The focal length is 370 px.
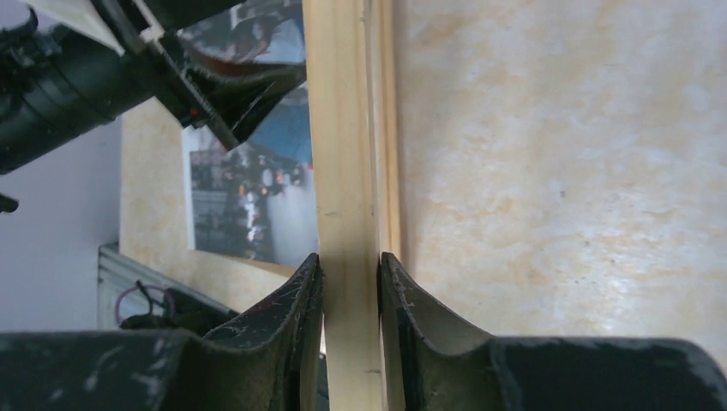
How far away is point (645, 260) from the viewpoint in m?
0.357

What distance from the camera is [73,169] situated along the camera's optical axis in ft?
2.222

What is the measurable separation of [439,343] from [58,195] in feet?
2.725

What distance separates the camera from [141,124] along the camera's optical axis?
2.125 ft

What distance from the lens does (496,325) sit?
428mm

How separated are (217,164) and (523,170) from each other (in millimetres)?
440

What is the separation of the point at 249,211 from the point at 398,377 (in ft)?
1.639

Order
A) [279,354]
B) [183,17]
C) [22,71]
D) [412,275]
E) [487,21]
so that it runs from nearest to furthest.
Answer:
[279,354] → [22,71] → [183,17] → [487,21] → [412,275]

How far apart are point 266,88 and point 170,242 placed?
50.9 centimetres

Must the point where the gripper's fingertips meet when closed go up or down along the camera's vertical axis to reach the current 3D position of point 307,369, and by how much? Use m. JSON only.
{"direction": "down", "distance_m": 0.023}

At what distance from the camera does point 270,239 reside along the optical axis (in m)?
0.551

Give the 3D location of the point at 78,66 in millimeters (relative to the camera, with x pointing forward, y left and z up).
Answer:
(204, 159, 79)

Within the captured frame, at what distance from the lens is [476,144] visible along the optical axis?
0.411 metres

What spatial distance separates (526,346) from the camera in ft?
0.109

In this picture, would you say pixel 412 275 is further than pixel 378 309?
Yes

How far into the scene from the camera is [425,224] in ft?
1.473

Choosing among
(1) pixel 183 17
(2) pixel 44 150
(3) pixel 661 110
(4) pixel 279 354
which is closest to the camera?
(4) pixel 279 354

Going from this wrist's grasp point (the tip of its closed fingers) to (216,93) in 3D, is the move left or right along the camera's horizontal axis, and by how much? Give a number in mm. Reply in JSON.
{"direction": "left", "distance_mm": 85}

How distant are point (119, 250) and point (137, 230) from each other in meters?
0.080

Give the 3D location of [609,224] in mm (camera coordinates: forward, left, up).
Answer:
(365, -245, -17)

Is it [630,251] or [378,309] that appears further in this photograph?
[630,251]

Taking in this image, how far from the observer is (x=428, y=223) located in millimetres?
448

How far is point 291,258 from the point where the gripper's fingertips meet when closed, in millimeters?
406

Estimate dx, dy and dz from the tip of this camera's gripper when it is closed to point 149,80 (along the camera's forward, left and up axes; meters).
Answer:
(0.056, 0.115, 0.091)

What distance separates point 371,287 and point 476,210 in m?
0.316

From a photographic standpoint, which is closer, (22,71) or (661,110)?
(22,71)

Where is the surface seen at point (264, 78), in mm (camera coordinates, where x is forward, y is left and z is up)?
(247, 66, 87)
